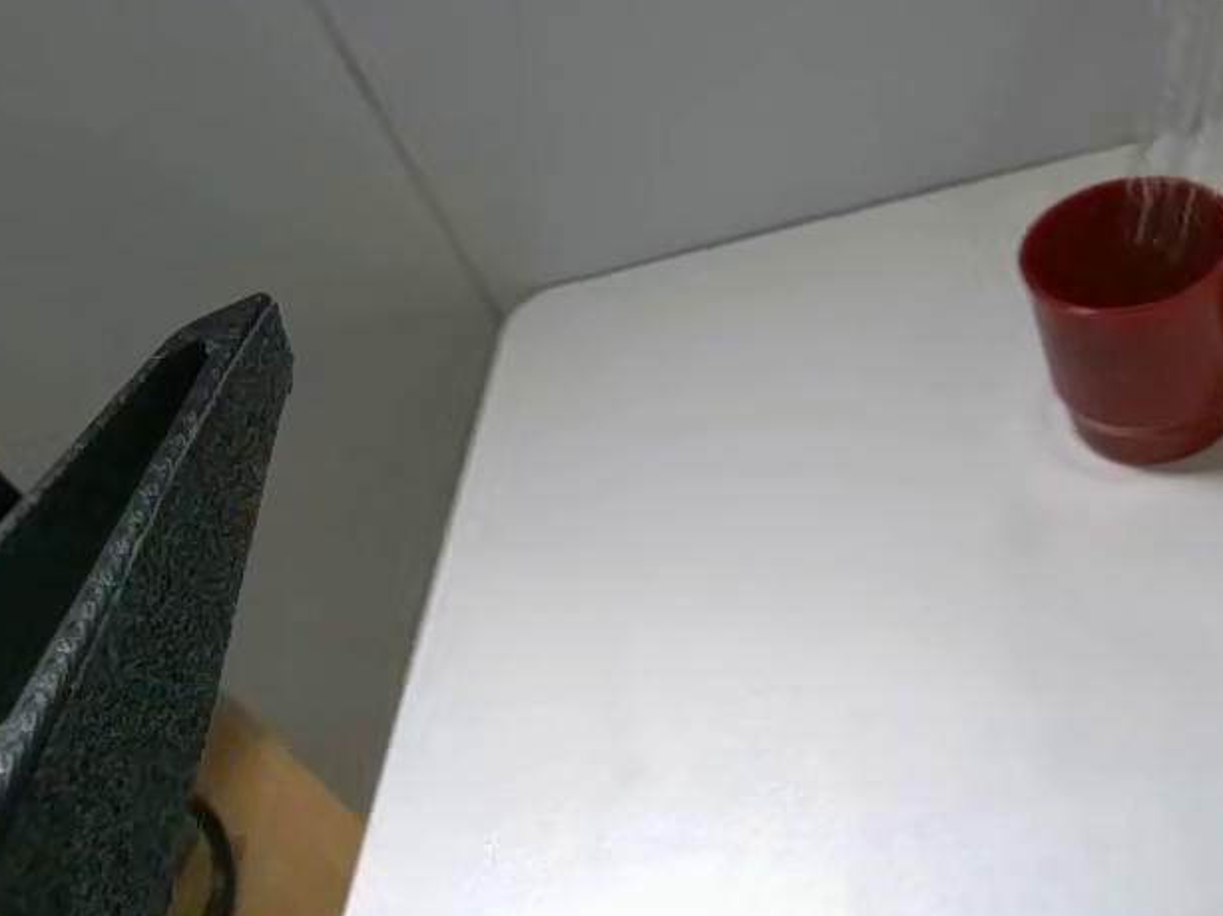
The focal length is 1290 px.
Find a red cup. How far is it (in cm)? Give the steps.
Location: (1082, 255)
Edges: (1125, 181), (1144, 463)
Size in the image = √((1144 − 1125)² + (463 − 181)²) = 283 px
Real size ≈ 11.3 cm
Depth = focal length × real size / size in the image = 1290 × 11.3 / 283 = 51.5 cm
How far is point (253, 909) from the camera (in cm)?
150.1
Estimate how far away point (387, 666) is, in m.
1.091
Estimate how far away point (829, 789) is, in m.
0.470
